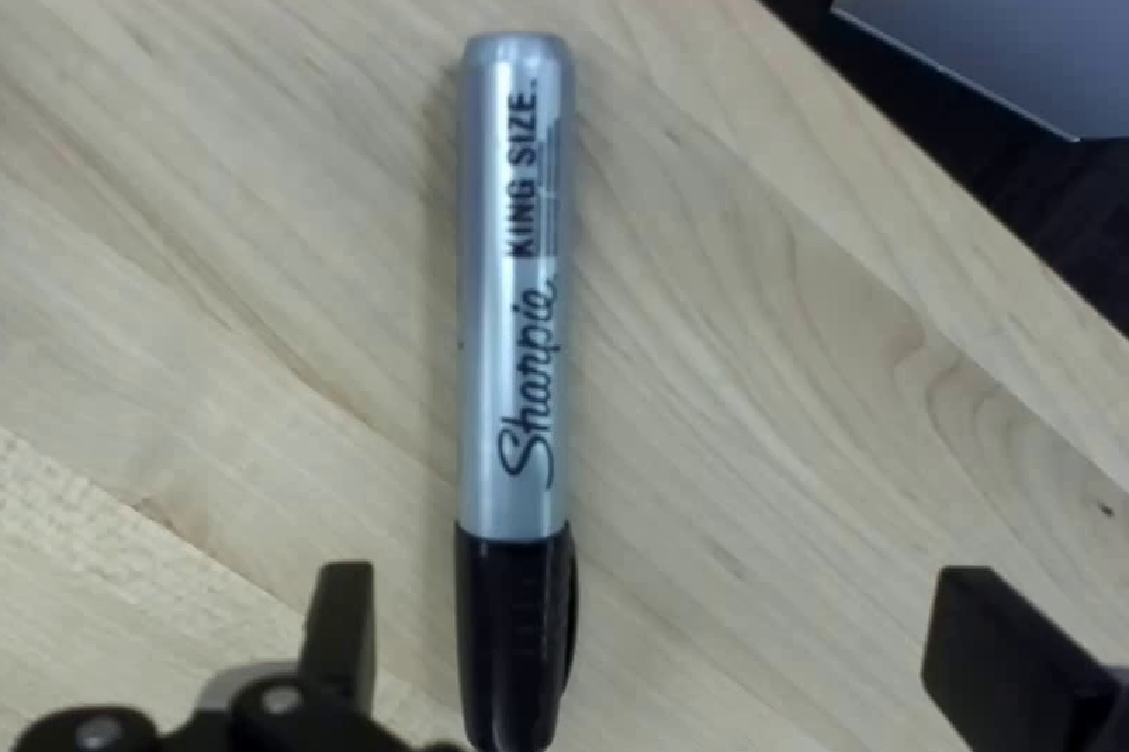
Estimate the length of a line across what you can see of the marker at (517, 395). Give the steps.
True size ≈ 1.8 cm
Edge pixels: (466, 396), (566, 395)
Size in the image = √((566 - 466)² + (396 - 395)²) = 100 px
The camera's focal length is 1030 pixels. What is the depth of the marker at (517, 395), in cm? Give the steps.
Distance from the camera = focal length · true size / size in the image = 1030 · 1.8 / 100 = 18.5 cm
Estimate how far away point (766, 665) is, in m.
0.231
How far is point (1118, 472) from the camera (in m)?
0.223
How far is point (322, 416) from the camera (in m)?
0.208
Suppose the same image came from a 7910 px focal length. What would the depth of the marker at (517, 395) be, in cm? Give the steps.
Distance from the camera = focal length · true size / size in the image = 7910 · 1.8 / 100 = 142.4 cm
